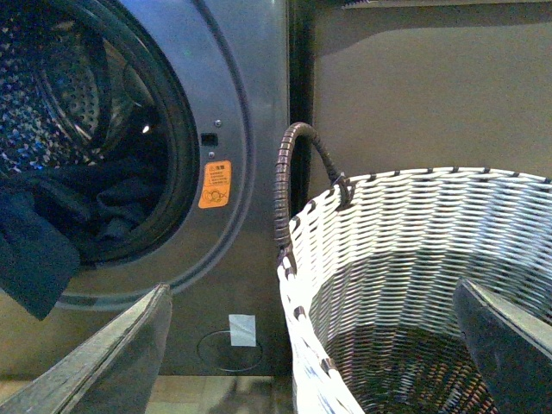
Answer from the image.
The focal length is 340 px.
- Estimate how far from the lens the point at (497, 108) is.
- Roughly 383 millimetres.
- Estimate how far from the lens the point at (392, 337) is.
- Roughly 538 millimetres.
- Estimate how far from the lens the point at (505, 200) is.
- Roughly 425 millimetres.
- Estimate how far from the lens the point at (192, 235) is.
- Roughly 455 millimetres.
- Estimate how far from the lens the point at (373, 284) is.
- Roughly 481 millimetres.
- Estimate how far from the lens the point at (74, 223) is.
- Roughly 496 millimetres.
